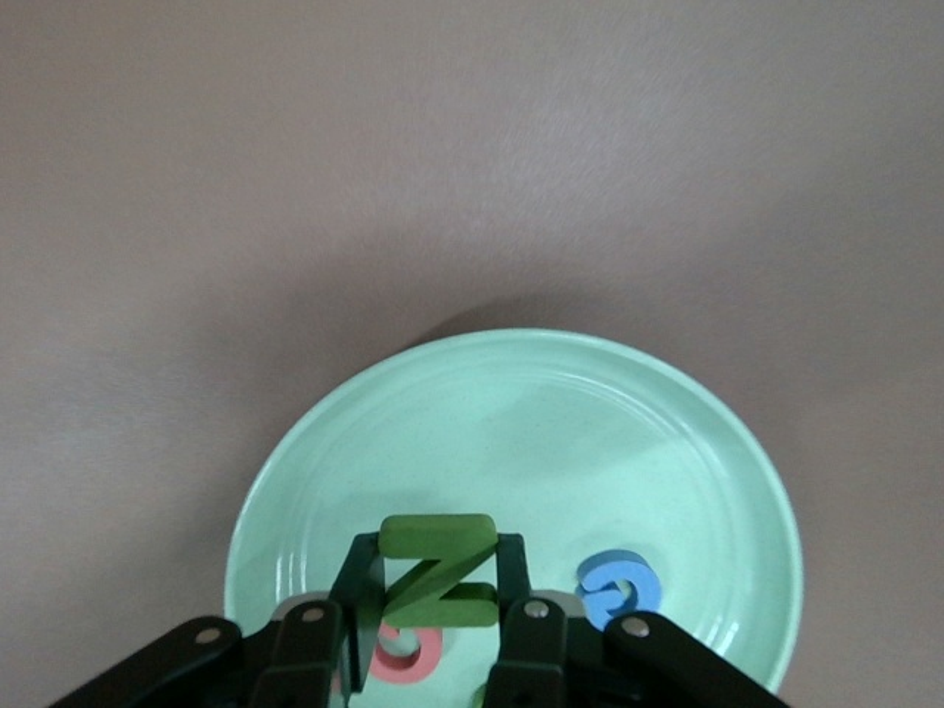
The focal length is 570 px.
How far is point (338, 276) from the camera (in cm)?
19.9
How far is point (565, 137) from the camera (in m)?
0.192
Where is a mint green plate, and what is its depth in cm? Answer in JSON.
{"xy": [592, 449], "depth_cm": 20.8}
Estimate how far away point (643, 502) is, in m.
0.213
